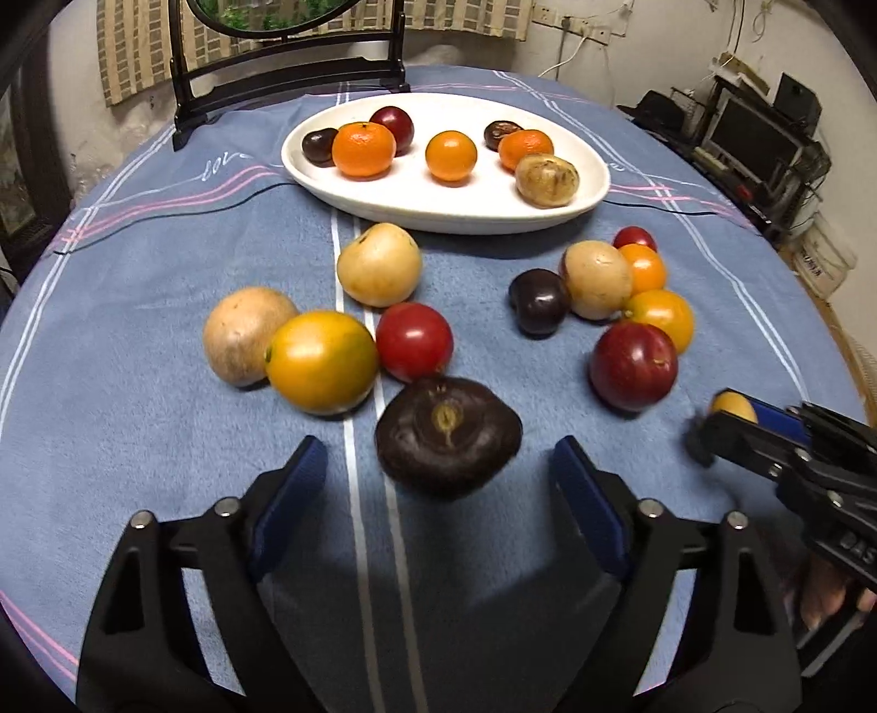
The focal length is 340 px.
the red tomato at (415, 340) width: 1 inch
the red tomato at (415, 340) distance from viewpoint: 5 inches
nearest pick (the round tan fruit at (241, 325), the white plate): the round tan fruit
